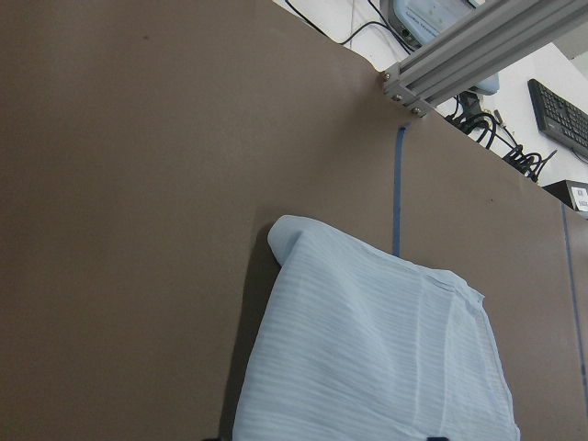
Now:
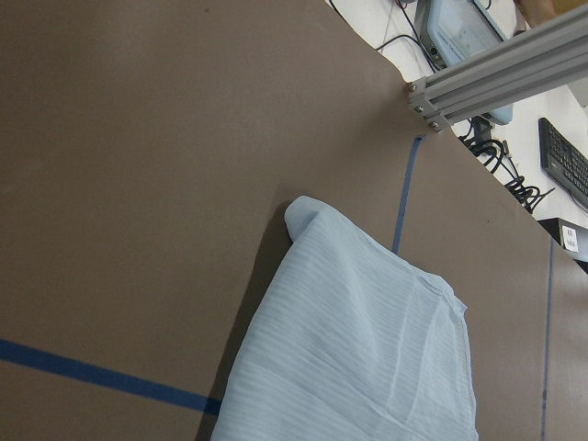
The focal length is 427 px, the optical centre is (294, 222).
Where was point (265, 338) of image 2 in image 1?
[265, 380]
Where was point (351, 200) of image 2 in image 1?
[339, 208]
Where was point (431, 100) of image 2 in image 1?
[408, 86]
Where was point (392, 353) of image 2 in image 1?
[411, 363]
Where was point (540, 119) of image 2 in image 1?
[529, 82]
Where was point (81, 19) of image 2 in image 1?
[4, 74]
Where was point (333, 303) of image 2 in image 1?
[336, 325]
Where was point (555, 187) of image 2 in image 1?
[557, 149]
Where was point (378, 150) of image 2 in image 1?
[359, 149]
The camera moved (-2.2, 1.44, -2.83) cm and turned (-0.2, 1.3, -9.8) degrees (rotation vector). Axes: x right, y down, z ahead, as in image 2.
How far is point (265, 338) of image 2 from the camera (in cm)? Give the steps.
Match in image 1: (265, 380)
Lens distortion: small
With the camera's turn undone = (265, 380) rotated by (0.2, -1.3, 9.8) degrees = (229, 371)
Shift in x = 229 - 265 = -36 px
Pixels from centre = 229 - 294 = -65 px
Depth = (focal length * move right - pixels from centre * move ahead) / shift = (427 * (-2.2) - (-65) * (-2.83)) / (-36) = (-939.4 - 183.95) / (-36) = -1123.35 / (-36) = 31.2 cm
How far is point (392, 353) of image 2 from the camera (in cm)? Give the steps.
Match in image 1: (411, 363)
Lens distortion: small
With the camera's turn undone = (411, 363) rotated by (0.2, -1.3, 9.8) degrees = (375, 378)
Shift in y = 378 - 353 = 25 px
Pixels from centre = 378 - 222 = 156 px
Depth = (focal length * move down - pixels from centre * move ahead) / shift = (427 * 1.44 - 156 * (-2.83)) / 25 = (614.88 - (-441.48)) / 25 = 1056.36 / 25 = 42.3 cm
